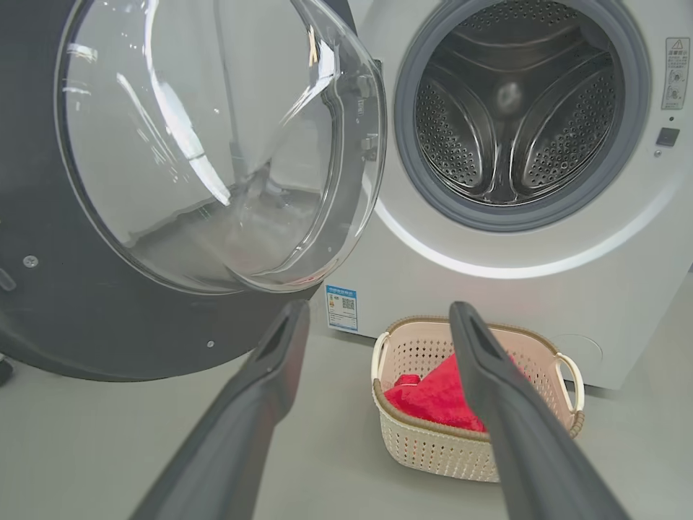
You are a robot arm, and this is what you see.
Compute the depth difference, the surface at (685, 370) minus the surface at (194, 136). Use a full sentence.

The difference in camera distance, the surface at (685, 370) minus the surface at (194, 136), is 0.42 metres.

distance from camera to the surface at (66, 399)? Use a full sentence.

Relative to the camera, the surface at (66, 399) sits at a depth of 0.52 metres.

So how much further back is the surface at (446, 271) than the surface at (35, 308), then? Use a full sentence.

The difference in camera distance, the surface at (446, 271) minus the surface at (35, 308), is 0.36 metres.

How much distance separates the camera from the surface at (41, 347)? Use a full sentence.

The distance between the lens and the surface at (41, 347) is 0.23 metres.

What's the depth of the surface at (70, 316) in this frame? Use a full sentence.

The camera is separated from the surface at (70, 316) by 0.24 metres.

